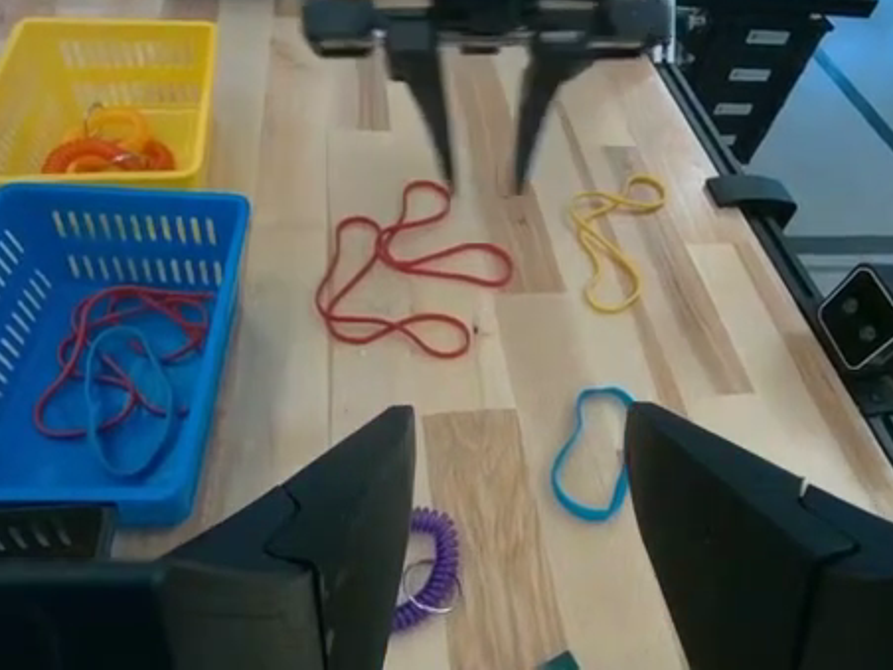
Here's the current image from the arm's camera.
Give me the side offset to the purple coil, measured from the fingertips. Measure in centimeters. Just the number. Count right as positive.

-2.7

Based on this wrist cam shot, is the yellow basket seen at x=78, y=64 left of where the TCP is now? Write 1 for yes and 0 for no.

1

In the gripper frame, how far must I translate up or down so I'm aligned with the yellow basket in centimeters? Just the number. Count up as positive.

+7.1

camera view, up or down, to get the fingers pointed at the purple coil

down

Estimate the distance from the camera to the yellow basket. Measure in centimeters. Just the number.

39.5

